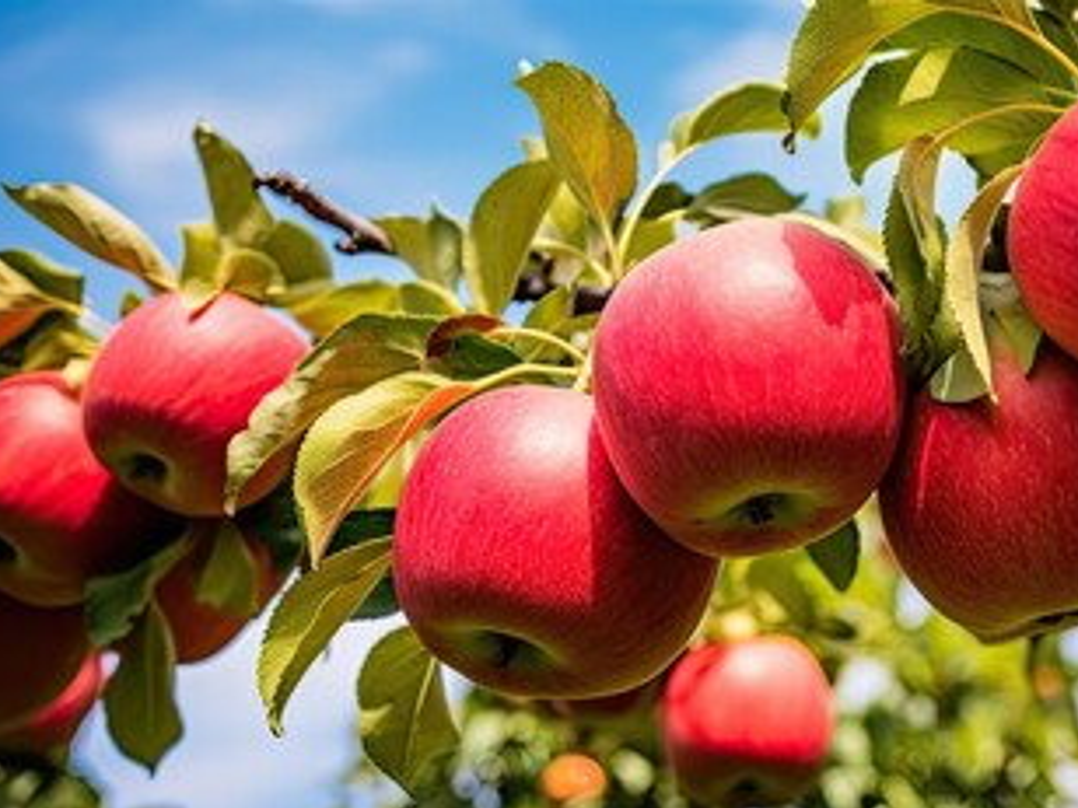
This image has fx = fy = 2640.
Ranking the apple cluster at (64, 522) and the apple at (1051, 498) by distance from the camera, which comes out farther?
The apple cluster.

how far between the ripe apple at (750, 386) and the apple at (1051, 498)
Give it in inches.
2.9 inches.

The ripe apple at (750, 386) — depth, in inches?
23.3 inches.

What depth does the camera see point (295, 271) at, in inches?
34.4 inches.

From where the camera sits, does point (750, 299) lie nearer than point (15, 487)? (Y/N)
Y.

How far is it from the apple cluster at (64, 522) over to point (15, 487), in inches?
0.7 inches.

